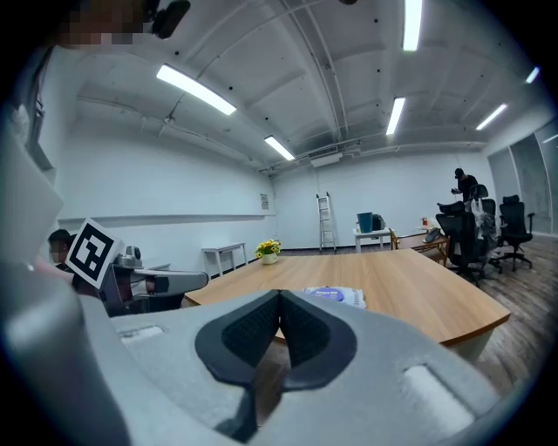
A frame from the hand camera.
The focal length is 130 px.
(1) Given point (215,141) and point (362,129), return the one farther from the camera.
a: point (362,129)
b: point (215,141)
Solution: a
(2) What's the z-distance of point (292,270) from the camera?
a: 75 centimetres
b: 118 centimetres
Solution: a
(3) Is it point (381,124) or point (250,121) that's closer to the camera?
a: point (250,121)
b: point (381,124)
Solution: a
(4) Distance of point (287,116) from the lens?
a: 139 centimetres
b: 248 centimetres
Solution: b
